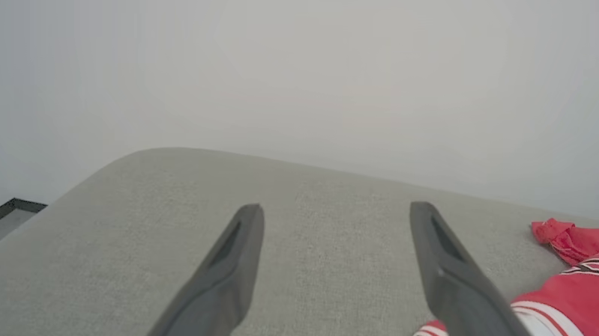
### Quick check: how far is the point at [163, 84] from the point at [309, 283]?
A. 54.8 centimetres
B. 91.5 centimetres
A

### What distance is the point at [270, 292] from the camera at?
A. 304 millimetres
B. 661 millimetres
A

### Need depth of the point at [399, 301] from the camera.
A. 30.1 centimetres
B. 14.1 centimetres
A

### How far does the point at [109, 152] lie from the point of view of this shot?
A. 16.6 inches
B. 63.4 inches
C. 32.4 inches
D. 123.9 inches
C

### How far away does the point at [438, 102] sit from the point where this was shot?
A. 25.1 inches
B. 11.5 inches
A

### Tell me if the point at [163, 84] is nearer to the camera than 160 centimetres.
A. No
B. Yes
B

